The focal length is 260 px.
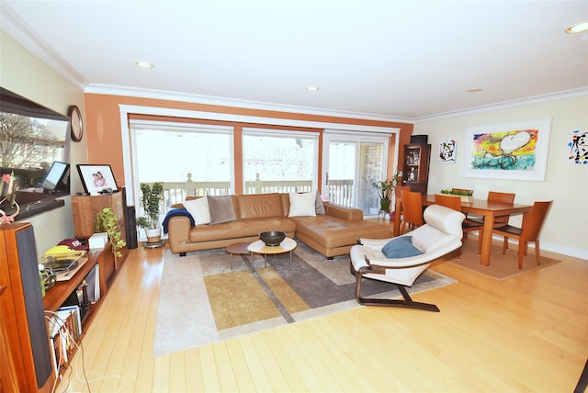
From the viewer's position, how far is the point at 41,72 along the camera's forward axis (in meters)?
2.59

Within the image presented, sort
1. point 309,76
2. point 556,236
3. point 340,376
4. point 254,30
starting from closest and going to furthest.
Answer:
1. point 340,376
2. point 254,30
3. point 309,76
4. point 556,236

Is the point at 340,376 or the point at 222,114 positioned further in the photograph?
the point at 222,114

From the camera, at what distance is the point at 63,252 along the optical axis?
232 centimetres

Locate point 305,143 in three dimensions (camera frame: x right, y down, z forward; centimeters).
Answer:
(25, -113, 559)

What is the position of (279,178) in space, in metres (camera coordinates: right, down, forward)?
(-0.30, -0.38, 5.54)

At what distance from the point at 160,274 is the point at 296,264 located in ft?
5.53

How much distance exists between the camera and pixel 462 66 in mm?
2898

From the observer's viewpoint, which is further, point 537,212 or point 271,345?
point 537,212

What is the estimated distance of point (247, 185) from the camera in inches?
206

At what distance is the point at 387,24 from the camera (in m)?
2.04

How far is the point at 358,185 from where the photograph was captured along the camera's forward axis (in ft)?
20.5

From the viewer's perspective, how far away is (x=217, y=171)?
4895 millimetres

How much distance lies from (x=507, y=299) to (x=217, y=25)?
147 inches

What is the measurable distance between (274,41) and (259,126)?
2.70 meters

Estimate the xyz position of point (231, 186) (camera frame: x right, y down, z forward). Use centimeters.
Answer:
(-120, -18, 497)

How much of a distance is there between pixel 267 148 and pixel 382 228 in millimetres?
2733

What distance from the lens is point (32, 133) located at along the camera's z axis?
7.11ft

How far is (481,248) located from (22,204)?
503 cm

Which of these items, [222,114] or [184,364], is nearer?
[184,364]

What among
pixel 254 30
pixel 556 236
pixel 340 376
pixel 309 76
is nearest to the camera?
pixel 340 376

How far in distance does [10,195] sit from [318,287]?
260 centimetres

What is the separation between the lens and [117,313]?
7.72ft
